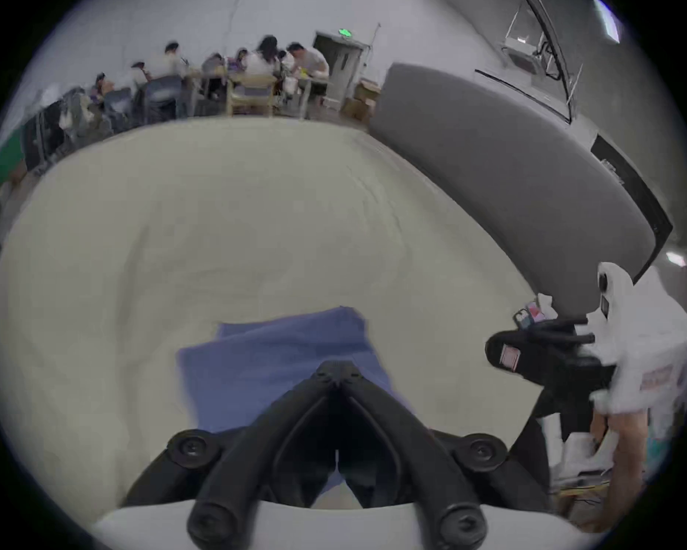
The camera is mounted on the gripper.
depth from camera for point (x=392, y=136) 96.2 centimetres.
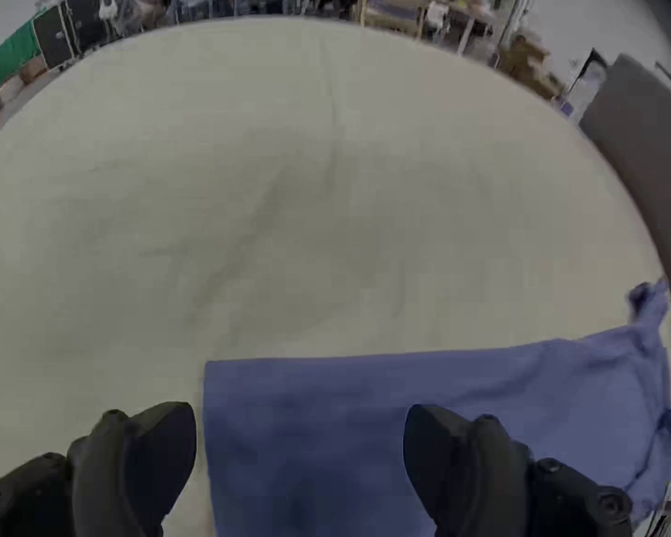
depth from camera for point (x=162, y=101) 22.2 centimetres.
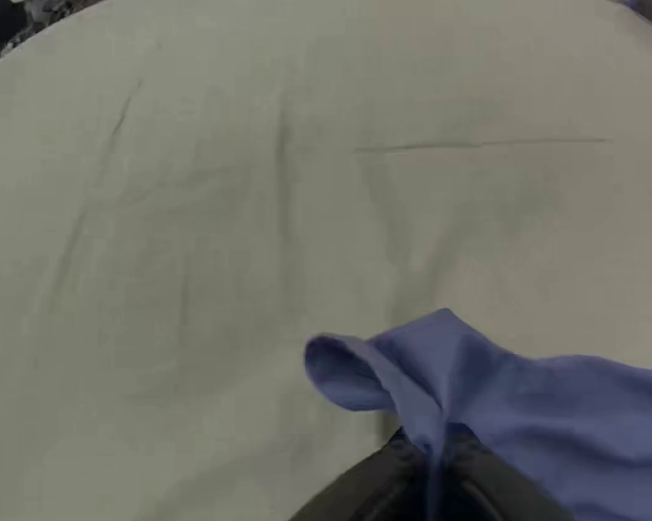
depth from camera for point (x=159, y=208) 20.4 centimetres.
